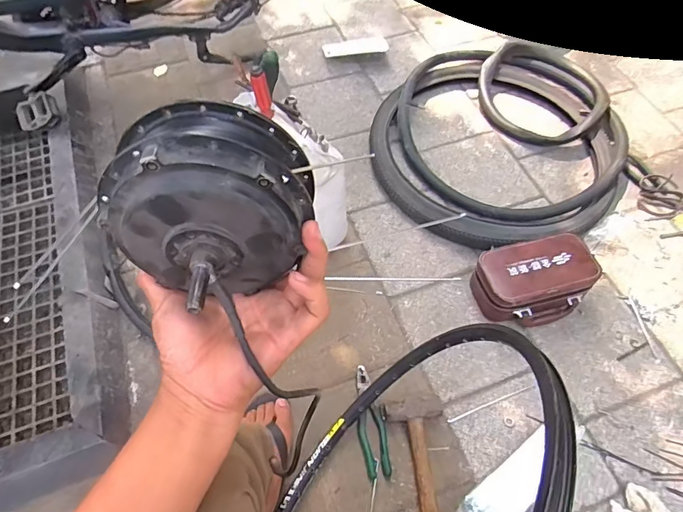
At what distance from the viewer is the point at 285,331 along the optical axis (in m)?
0.337

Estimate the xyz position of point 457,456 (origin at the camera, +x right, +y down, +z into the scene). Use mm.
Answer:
(213, 370, 812)

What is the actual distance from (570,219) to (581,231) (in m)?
0.036

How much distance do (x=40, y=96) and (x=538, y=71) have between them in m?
1.353

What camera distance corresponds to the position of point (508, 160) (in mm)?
1157

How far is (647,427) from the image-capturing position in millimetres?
827

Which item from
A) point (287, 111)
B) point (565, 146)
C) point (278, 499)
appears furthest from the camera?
point (565, 146)

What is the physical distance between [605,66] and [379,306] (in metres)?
1.024

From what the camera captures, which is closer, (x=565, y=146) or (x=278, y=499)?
(x=278, y=499)

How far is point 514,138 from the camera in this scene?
119.2cm

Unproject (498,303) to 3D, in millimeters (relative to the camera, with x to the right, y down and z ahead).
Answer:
(317, 95, 890)

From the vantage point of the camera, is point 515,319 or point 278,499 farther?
point 515,319

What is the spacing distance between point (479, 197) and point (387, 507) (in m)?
0.727

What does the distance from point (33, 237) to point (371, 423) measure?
95.9 centimetres

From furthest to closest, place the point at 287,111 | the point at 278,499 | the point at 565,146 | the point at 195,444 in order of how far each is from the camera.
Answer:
the point at 565,146 → the point at 287,111 → the point at 278,499 → the point at 195,444

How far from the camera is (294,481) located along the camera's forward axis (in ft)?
2.591

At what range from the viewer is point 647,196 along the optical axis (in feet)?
3.520

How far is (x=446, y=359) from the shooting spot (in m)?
0.901

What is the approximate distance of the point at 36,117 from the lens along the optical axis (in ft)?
3.745

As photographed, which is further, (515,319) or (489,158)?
(489,158)

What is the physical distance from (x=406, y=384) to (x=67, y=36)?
115.0cm

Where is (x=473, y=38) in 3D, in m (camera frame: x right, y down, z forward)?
(0.406, -0.668, 1.354)

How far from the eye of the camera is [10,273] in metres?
1.064
